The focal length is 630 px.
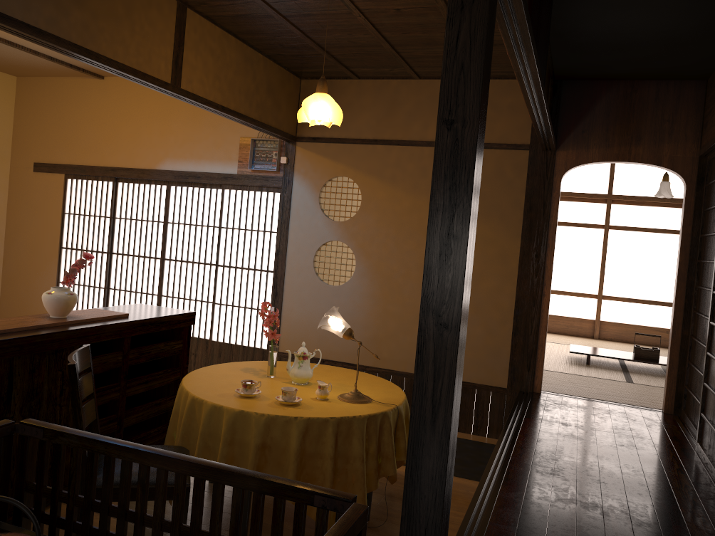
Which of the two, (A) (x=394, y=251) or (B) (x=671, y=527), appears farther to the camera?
(A) (x=394, y=251)

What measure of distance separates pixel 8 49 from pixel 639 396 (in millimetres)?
6544

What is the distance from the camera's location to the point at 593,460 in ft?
12.0

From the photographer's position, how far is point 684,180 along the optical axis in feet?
16.0

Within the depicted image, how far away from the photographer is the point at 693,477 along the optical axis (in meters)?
3.52

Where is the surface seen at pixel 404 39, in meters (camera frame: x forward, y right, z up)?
(4.51, 0.34, 1.65)

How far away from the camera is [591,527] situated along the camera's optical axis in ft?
9.06

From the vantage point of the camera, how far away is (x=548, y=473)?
11.1ft

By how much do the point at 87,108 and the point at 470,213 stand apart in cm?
631

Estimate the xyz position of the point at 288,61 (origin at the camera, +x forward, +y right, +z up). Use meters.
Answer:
(5.37, -0.59, 1.77)

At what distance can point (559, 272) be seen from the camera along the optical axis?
1315 cm

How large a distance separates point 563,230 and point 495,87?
846 centimetres

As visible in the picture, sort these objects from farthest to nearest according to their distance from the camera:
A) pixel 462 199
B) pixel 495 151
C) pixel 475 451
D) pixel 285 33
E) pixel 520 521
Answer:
pixel 495 151 > pixel 475 451 > pixel 285 33 > pixel 520 521 > pixel 462 199

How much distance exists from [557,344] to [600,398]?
300 centimetres

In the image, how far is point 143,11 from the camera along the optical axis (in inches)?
149

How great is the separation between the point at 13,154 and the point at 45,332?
4777 millimetres

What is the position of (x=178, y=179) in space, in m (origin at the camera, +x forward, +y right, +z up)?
(6.37, -1.82, 0.90)

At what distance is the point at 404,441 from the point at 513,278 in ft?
7.40

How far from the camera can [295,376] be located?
3.73 m

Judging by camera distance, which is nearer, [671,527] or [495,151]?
[671,527]

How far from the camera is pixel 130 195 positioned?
9.02m

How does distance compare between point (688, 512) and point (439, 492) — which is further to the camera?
point (688, 512)

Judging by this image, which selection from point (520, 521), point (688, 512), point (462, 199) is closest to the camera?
point (462, 199)
